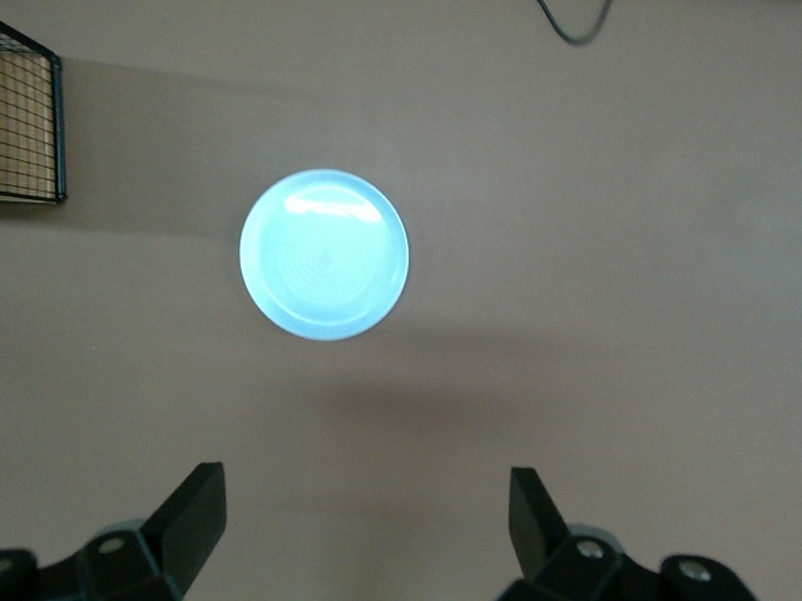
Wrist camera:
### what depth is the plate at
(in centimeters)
54.4

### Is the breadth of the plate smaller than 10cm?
No

